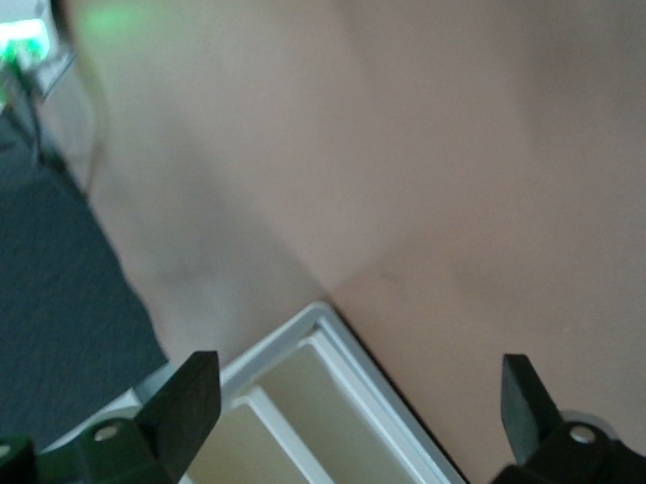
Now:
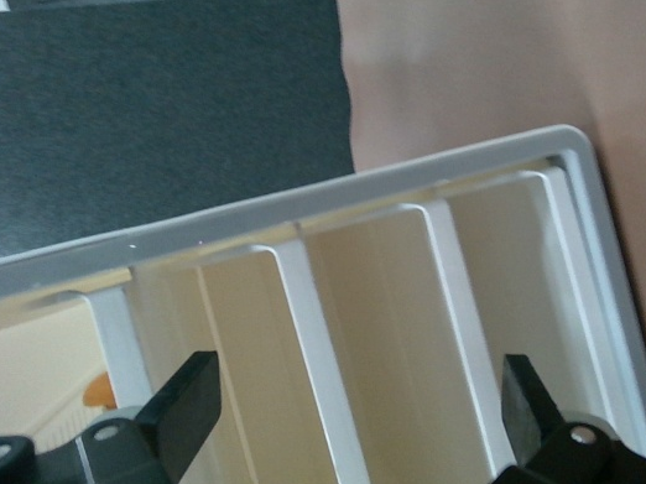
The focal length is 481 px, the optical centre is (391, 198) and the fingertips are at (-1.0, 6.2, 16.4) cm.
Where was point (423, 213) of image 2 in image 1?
[248, 400]
